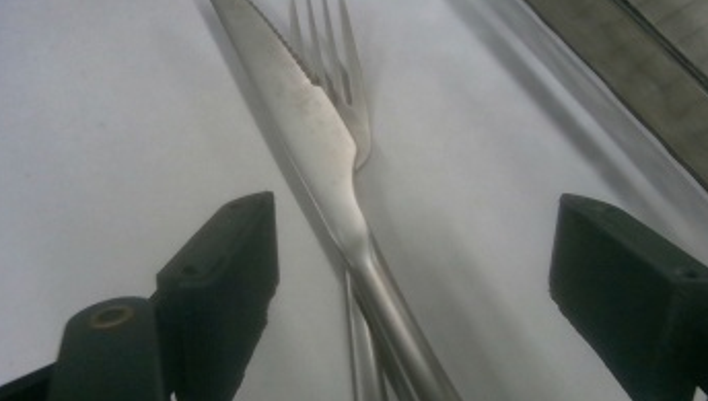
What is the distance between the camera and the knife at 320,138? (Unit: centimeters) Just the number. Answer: 14.2
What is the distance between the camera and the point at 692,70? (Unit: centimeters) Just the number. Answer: 11.9
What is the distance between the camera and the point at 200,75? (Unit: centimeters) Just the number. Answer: 16.9
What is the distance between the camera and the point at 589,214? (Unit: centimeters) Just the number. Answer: 8.6
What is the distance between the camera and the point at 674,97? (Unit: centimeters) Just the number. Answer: 12.9
